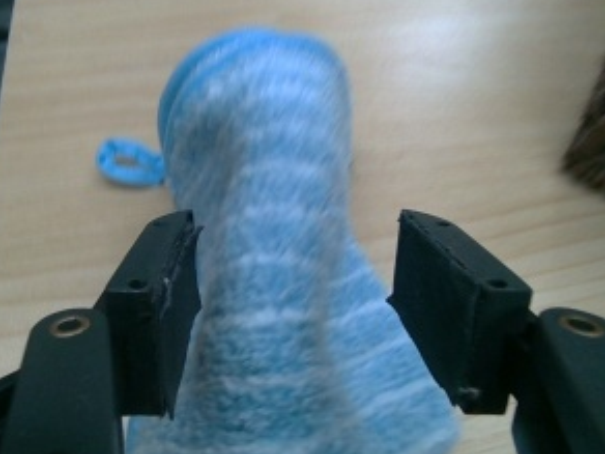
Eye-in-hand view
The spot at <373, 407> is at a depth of 14.5 centimeters.
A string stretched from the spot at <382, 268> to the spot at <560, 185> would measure 10.0 centimeters.
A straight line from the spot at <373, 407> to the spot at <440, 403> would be 2.5 centimeters long.
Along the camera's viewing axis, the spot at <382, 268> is 19.1 centimeters out.
